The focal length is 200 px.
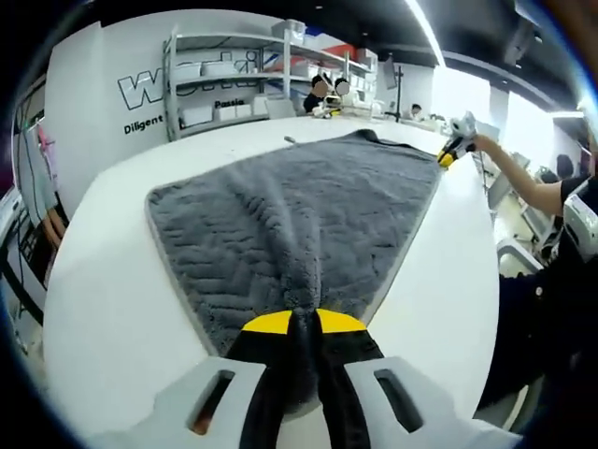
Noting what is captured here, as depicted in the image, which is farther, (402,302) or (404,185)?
(404,185)

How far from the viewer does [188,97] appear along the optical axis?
1.857 metres

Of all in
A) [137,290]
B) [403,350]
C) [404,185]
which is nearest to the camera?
[403,350]

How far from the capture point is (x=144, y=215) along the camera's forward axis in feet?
0.734

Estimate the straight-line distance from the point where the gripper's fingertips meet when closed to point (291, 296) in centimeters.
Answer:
0.6

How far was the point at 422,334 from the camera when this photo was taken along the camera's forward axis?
106 millimetres

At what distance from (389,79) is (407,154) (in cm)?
206.2

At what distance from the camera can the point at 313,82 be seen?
197.8 centimetres

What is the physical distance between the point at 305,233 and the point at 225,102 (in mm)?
2959

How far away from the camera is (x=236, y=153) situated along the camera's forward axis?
45.2 centimetres

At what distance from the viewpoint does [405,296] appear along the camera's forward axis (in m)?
0.135

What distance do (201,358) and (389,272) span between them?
0.153 metres

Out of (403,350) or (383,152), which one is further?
(383,152)

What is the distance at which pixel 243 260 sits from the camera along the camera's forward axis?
155 mm

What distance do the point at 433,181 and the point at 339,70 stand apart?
4.428 m

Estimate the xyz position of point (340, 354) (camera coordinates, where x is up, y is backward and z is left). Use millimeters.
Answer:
(-54, -69, -16)

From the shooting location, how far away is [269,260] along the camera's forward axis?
0.154 metres

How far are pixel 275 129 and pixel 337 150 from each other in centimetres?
44.2

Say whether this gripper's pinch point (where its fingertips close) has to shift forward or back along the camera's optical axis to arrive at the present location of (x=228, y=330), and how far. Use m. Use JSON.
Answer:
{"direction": "back", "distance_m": 0.021}

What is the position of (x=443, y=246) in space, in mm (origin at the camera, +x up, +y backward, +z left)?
(-24, -181, -158)

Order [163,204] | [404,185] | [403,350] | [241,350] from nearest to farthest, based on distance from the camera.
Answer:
1. [241,350]
2. [403,350]
3. [163,204]
4. [404,185]

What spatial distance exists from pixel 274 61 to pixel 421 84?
4.549m

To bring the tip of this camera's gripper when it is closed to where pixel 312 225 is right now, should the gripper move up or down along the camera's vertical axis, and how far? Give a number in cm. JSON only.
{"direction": "up", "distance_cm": 4.9}

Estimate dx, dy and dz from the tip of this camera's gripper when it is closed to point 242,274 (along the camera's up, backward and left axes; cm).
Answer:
(1.3, -1.8, 4.3)

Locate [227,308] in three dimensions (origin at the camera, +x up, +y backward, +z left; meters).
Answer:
(-0.055, -0.117, 0.050)

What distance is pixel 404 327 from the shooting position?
11.3 cm

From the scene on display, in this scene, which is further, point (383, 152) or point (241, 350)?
point (383, 152)
